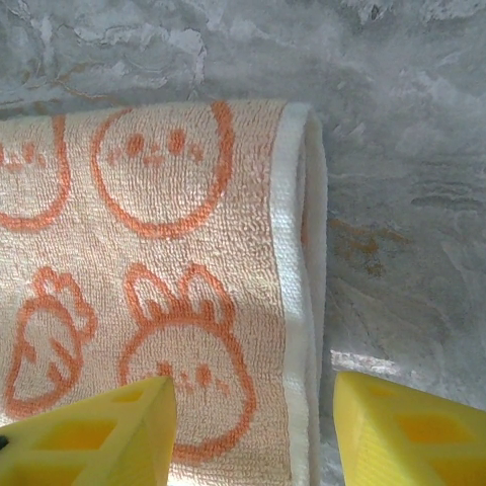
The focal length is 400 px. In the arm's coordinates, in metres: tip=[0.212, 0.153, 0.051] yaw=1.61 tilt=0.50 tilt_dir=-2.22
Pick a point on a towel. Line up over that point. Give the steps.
Towel: at (128, 253)
Spot straight below the gripper: (284, 356)
Error right in the image ≈ -0.049 m
Error up in the image ≈ 0.029 m
Image right, in the arm's axes = (cos(yaw), sin(yaw)) = (cos(1.61), sin(1.61)) = (-0.039, 0.999)
Image up, in the arm's axes = (-sin(yaw), cos(yaw)) = (-0.999, -0.039)
Move = error right * image right + error up * image up = -0.049 * (-0.039, 0.999) + 0.029 * (-0.999, -0.039) = (-0.027, -0.050) m
Goal = tip + move = (0.212, 0.153) + (-0.027, -0.050) = (0.185, 0.103) m
Length of the move = sqrt((-0.027)^2 + (-0.050)^2) = 0.057 m
Lined up before the move (within 0.02 m)? 0.057 >= 0.02, so no
